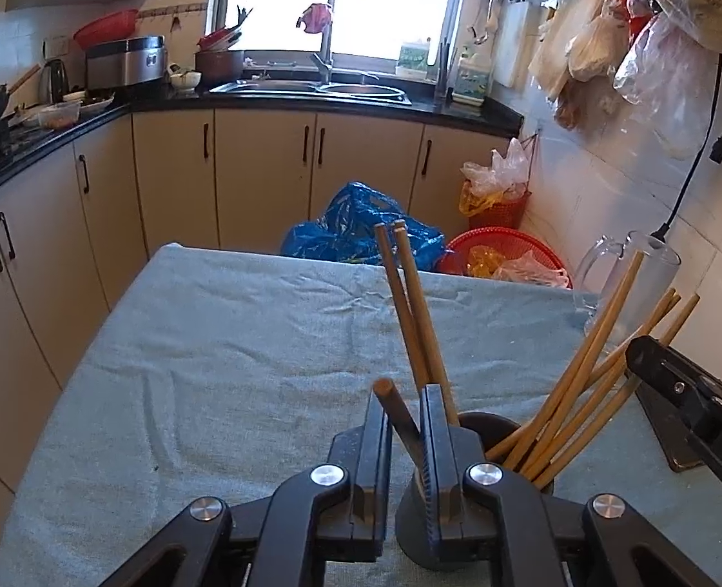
- Need depth of the point at (429, 115) from the camera. Use meters. Tell me briefly.
- Estimated at 1.24 meters.
- Need depth of the point at (98, 184) from the camera. Use meters. Tell me briefly.
- Estimated at 1.10 meters.
- Need depth of the point at (425, 57) from the camera. Use meters. Tell me briefly.
- Estimated at 1.59 meters.
